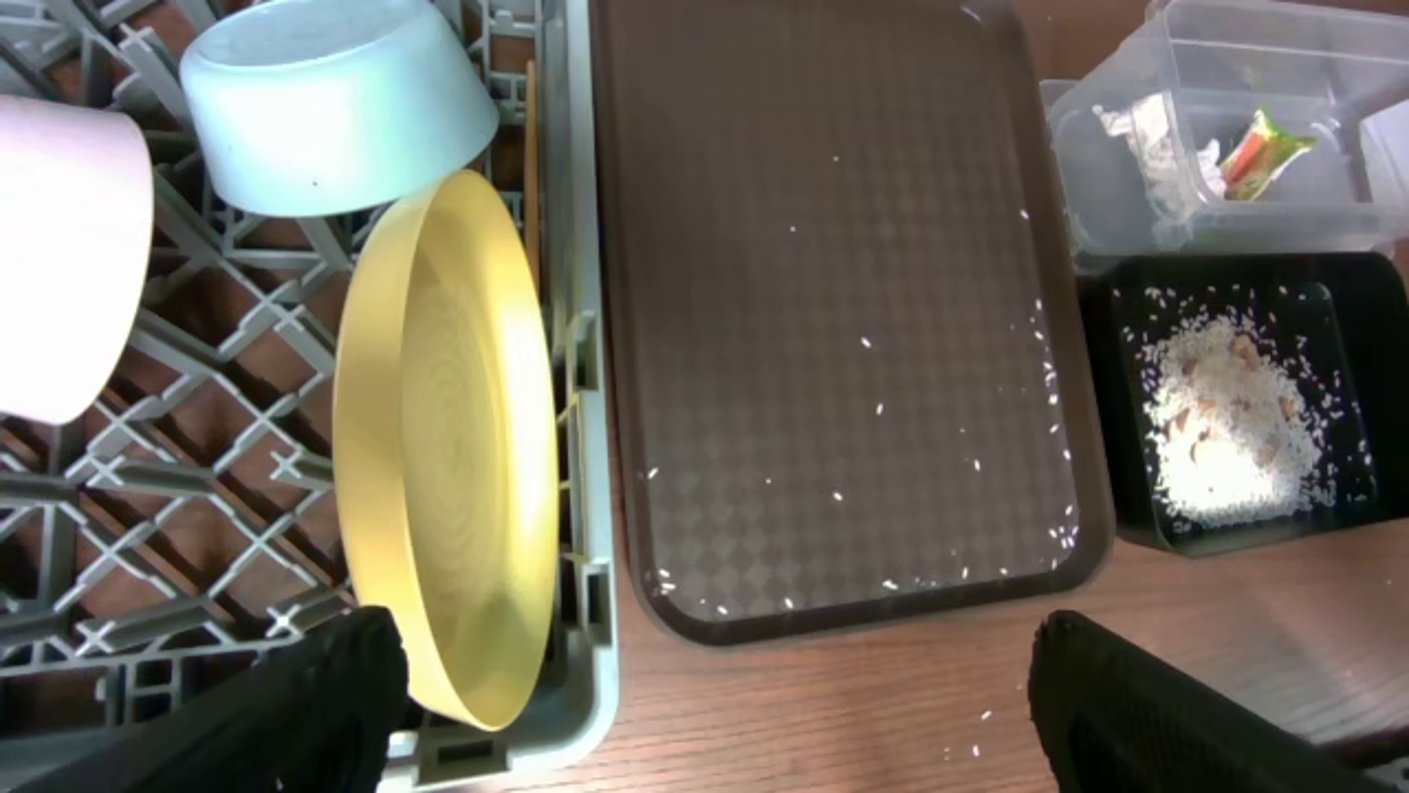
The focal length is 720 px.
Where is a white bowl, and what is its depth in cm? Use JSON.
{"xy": [67, 254], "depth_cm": 22.6}
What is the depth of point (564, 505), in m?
0.313
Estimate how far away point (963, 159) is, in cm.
46.3
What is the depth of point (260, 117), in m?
0.249
